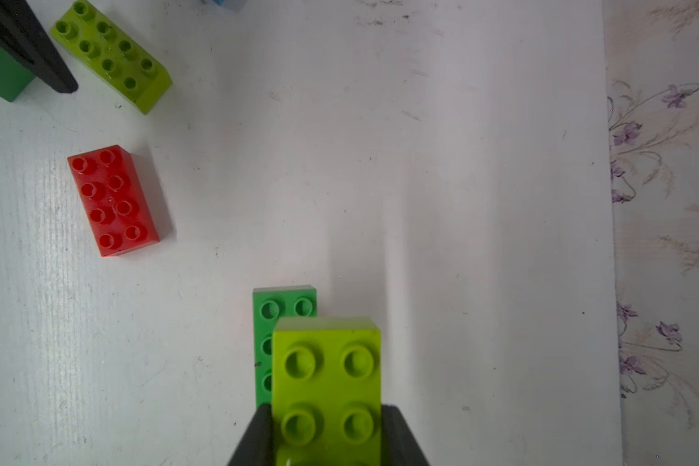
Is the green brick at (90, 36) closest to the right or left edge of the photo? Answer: Left.
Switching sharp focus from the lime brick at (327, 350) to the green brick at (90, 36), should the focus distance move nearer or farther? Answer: Farther.
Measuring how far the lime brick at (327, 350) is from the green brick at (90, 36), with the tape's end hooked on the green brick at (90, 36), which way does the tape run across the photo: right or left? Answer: Right.
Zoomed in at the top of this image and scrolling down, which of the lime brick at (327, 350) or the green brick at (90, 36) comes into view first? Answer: The green brick.
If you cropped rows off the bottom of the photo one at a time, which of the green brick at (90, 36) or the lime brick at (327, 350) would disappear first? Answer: The lime brick.
